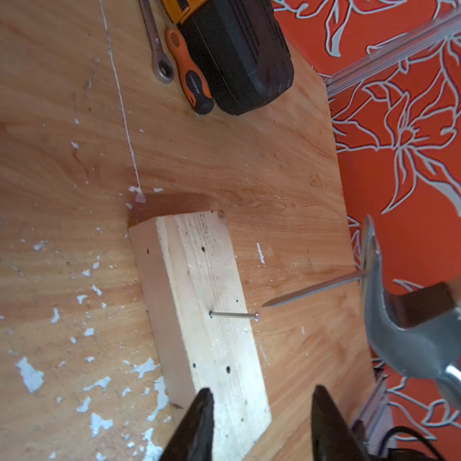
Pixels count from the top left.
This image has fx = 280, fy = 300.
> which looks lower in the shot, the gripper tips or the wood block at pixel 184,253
In the shot, the gripper tips appear lower than the wood block at pixel 184,253.
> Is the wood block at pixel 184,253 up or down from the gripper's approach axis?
Move down.
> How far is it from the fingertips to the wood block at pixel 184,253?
Around 0.150 m, I'd say.
